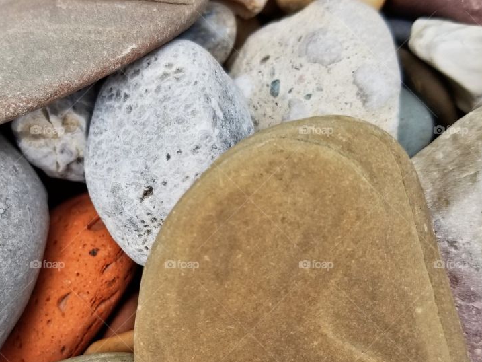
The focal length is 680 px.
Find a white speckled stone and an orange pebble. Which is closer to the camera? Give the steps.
White speckled stone: at (158, 138), depth ≈ 17.9 cm
Orange pebble: at (64, 295), depth ≈ 20.1 cm
Depths: 17.9 < 20.1
Answer: white speckled stone
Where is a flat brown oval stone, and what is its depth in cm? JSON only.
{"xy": [310, 348], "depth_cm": 16.7}
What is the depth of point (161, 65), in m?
0.184
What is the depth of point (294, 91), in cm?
19.8
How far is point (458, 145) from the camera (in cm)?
18.3
